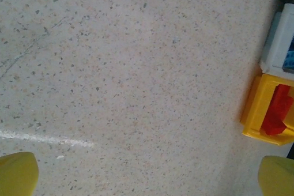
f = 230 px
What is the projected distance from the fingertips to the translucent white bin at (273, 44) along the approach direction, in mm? 306
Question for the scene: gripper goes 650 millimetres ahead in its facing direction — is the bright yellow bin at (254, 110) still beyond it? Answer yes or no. No
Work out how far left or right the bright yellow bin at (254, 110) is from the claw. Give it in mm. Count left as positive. -193
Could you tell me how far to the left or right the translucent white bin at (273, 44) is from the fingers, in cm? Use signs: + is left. -21.5
